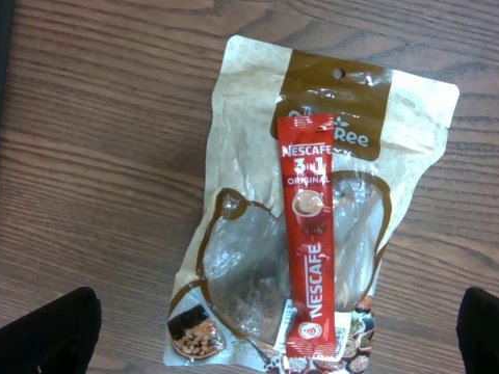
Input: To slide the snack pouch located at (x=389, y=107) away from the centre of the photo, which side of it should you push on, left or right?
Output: left
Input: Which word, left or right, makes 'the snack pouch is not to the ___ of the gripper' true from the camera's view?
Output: left
